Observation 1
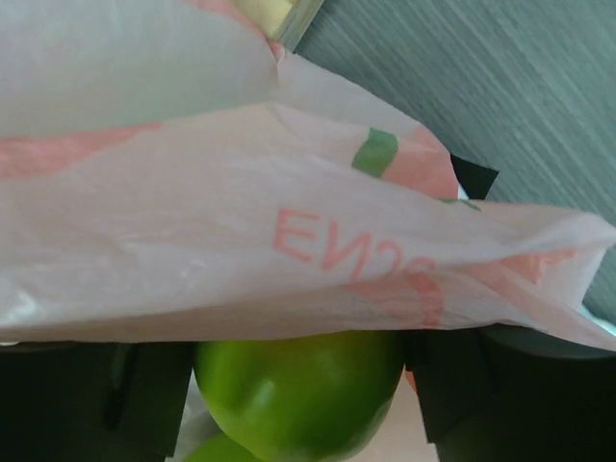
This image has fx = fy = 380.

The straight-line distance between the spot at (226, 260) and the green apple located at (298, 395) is 5.3 cm.
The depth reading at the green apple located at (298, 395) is 10.9 cm.
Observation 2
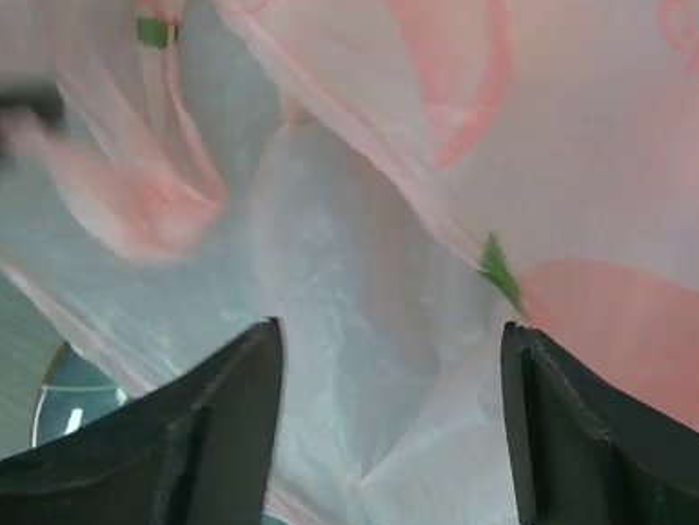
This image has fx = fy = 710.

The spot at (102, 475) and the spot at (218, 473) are 3.5 cm apart.
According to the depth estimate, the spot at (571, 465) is 9.7 cm from the camera.
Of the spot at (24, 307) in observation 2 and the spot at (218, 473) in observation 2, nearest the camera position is the spot at (218, 473) in observation 2.
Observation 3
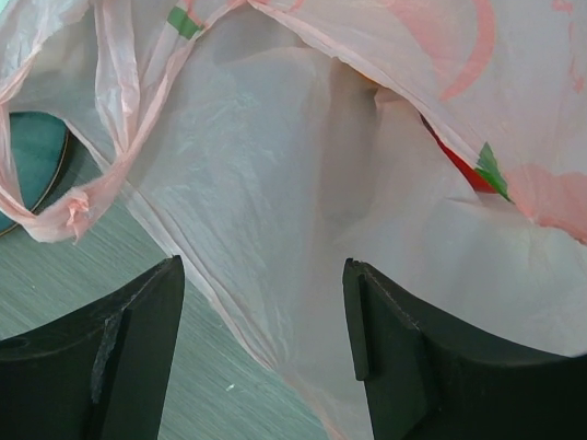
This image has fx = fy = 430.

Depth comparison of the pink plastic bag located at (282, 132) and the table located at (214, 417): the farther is the table.
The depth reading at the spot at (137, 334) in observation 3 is 9.8 cm.
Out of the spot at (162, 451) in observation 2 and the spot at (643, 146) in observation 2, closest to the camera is the spot at (162, 451) in observation 2.
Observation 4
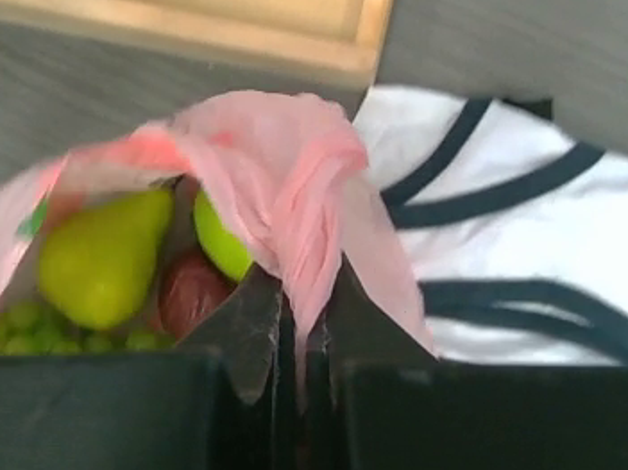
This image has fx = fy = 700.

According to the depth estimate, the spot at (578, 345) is 42.1 cm from the camera.
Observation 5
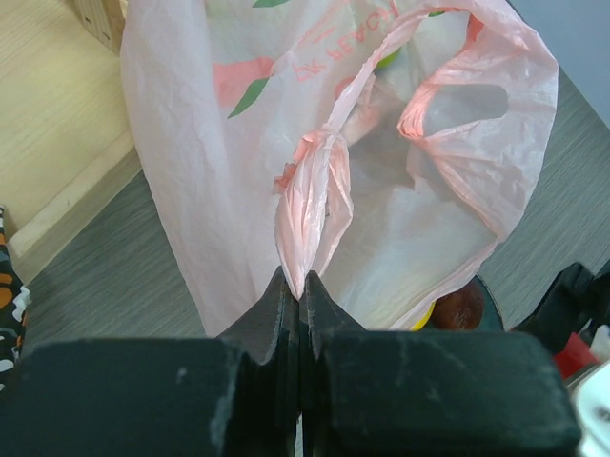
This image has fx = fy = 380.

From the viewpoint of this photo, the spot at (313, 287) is 11.9 cm away.
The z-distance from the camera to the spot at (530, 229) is 48.6 cm.
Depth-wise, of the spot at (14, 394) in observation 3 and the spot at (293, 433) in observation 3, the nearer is the spot at (14, 394) in observation 3.
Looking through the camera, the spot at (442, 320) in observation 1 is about 9.3 cm away.
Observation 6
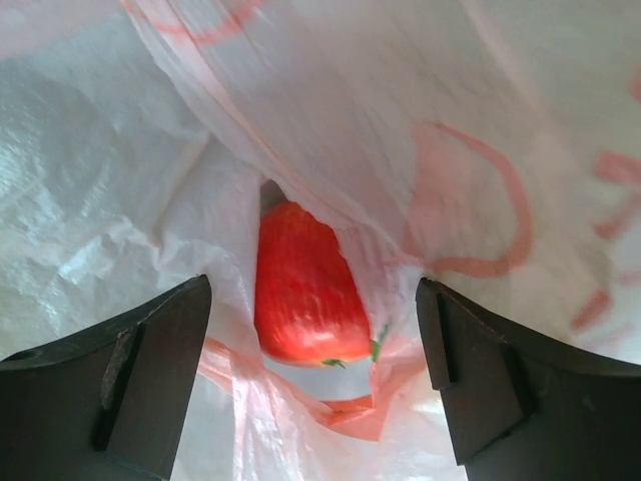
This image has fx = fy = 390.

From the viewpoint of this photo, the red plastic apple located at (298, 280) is 14.9 cm away.
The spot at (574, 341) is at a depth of 17.1 cm.
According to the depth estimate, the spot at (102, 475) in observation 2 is 7.0 cm from the camera.
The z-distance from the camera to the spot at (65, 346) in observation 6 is 8.0 cm.
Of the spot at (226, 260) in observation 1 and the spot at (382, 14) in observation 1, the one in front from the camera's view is the spot at (226, 260) in observation 1.
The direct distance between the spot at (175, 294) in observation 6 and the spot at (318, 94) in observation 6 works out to 8.2 cm.
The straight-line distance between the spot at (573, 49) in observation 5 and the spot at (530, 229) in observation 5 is 31.9 cm.
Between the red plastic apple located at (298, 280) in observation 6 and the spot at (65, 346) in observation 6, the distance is 8.2 cm.
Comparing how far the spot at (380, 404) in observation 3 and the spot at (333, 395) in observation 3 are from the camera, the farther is the spot at (333, 395) in observation 3.
